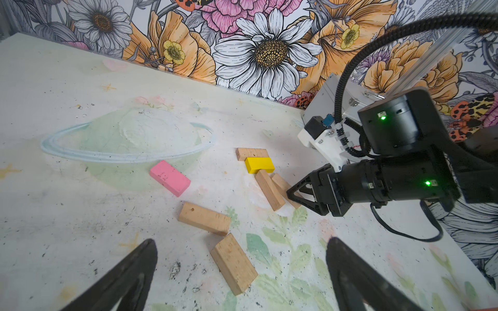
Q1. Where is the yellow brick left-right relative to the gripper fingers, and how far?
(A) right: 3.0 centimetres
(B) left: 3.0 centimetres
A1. (A)

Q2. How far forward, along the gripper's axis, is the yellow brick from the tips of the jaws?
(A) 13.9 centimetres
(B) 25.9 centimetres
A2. (B)

